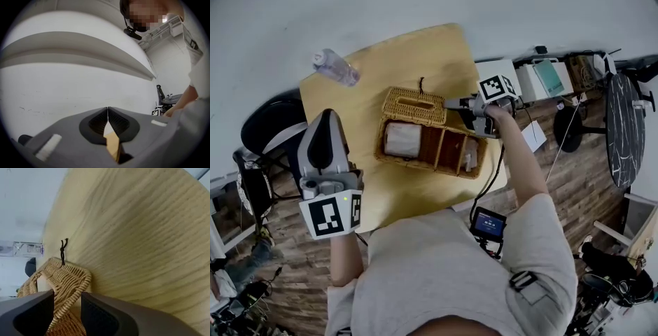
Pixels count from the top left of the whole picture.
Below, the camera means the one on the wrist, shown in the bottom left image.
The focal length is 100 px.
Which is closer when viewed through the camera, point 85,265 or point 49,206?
point 85,265

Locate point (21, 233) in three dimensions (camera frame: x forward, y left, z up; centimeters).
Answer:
(29.4, 34.2, 7.8)

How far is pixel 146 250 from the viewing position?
0.083m

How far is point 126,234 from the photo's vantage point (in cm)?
9.6

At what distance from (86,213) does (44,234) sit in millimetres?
263

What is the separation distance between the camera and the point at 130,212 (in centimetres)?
9.2

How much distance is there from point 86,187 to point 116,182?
62mm

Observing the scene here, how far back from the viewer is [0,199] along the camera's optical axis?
5.61 inches

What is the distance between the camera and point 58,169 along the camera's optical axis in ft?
0.559

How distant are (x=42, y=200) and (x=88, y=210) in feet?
0.674

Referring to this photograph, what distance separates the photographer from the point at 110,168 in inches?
4.10

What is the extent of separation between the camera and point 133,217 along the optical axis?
90mm

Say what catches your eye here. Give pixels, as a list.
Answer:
- wicker lid [64, 283]

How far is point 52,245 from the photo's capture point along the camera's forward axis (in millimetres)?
246

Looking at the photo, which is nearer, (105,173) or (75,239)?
(105,173)

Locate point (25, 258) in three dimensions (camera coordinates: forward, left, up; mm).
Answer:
(490, 520, -56)

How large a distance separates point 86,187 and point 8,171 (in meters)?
0.212

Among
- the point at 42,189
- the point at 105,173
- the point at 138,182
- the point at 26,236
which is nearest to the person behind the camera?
the point at 138,182
